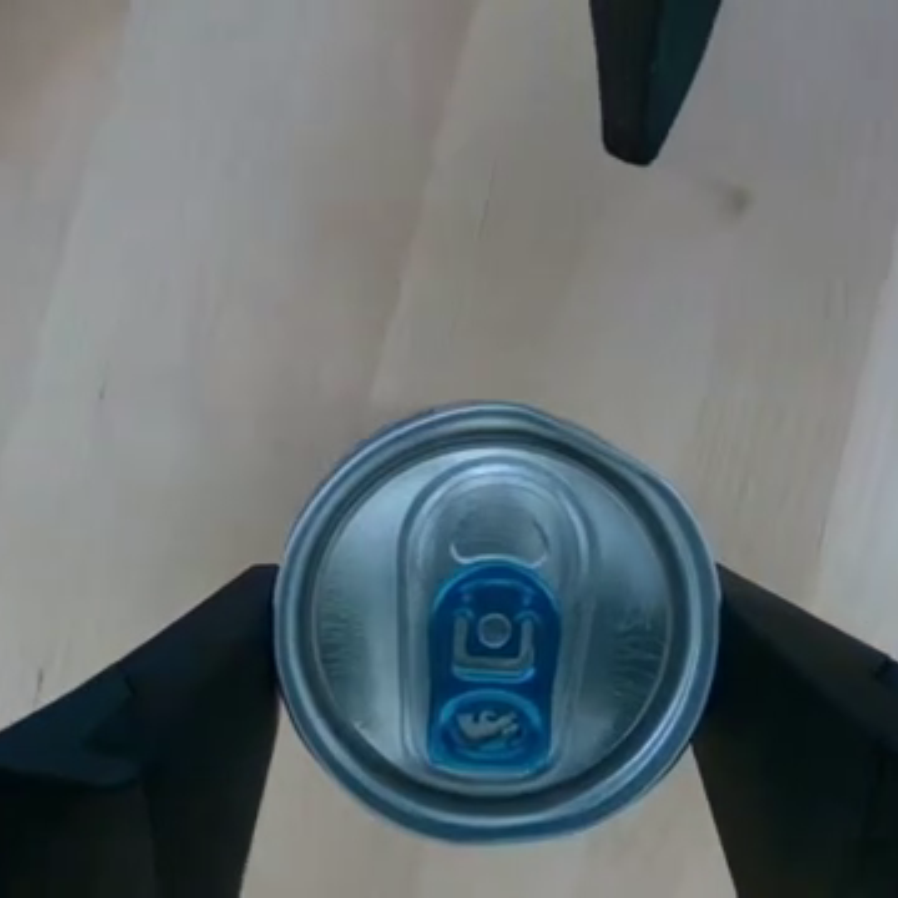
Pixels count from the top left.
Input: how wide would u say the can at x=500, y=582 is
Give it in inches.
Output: approx. 1.9 inches
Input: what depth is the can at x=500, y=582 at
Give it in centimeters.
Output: approx. 8.8 centimeters
